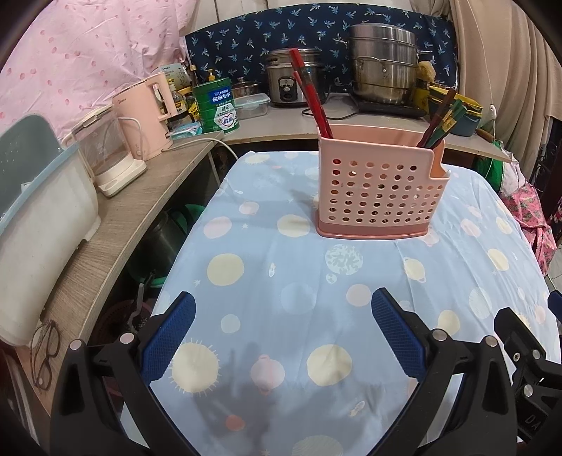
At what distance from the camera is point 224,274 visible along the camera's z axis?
0.906 feet

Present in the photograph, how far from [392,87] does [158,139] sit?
0.796 metres

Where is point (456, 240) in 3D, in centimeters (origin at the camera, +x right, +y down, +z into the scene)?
(28.5, 2.1, 26.6)

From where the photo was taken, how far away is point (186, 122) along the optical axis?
28.45 inches

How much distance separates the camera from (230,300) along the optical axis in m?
0.249

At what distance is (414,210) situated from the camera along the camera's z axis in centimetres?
25.7

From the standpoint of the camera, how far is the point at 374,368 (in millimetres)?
172

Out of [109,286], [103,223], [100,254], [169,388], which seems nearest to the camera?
[169,388]

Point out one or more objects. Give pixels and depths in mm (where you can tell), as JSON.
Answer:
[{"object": "blue planet-print tablecloth", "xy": [281, 281], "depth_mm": 261}, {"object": "pink perforated utensil holder", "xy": [378, 189], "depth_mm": 240}, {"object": "wooden shelf", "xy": [141, 196], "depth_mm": 379}, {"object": "pink kettle", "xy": [148, 112], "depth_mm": 467}, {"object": "clear kettle", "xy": [105, 158]}]

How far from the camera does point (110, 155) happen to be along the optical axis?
505mm

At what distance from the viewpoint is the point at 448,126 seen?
0.159m

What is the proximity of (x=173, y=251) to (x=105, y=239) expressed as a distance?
26.3cm

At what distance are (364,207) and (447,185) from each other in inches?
11.52

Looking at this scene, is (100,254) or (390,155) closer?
(390,155)

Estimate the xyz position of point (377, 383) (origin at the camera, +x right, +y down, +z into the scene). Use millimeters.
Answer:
(96, 157, 160)

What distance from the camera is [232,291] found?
0.257m

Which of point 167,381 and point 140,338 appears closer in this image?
point 140,338

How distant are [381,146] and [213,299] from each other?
264mm
